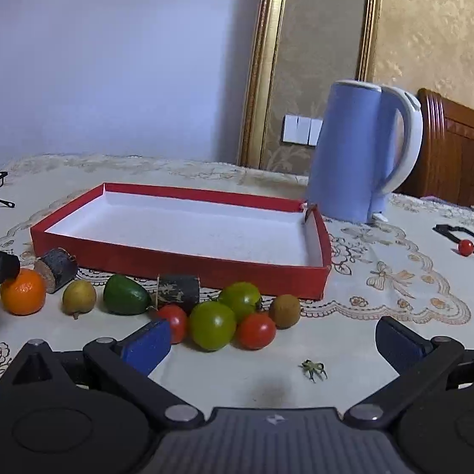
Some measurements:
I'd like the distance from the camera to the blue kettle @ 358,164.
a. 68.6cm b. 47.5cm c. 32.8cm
b
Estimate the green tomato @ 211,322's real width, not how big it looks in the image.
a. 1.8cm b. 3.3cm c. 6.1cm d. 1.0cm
b
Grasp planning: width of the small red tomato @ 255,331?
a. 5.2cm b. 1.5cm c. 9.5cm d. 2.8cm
d
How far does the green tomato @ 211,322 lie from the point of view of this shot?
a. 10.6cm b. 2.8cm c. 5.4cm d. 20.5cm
d
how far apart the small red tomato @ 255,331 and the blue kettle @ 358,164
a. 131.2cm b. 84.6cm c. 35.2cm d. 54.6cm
c
